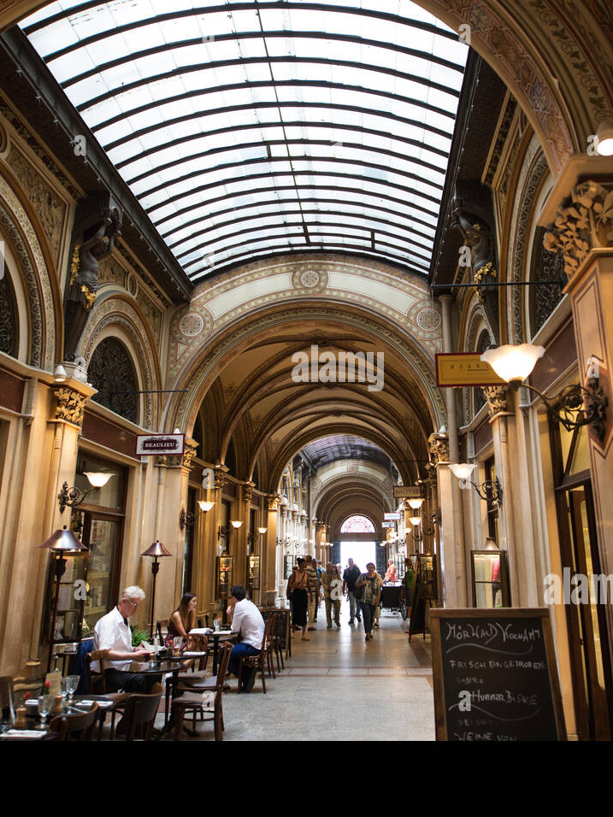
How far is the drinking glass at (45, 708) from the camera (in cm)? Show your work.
Endpoints: (47, 694), (44, 725)
Actual size ~ 18.9 cm
Apparent size = sqrt((47 - 44)**2 + (725 - 694)**2) = 31 px
Focal length ~ 580 px
Distance from the camera = focal length * actual size / apparent size = 580 * 18.9 / 31 = 353.6 cm
